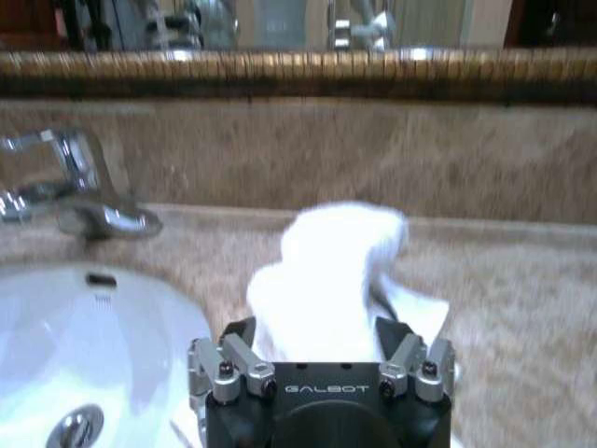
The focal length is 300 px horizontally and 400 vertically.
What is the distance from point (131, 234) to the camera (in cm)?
42.1

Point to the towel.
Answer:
[336,271]

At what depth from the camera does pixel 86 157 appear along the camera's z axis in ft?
1.242
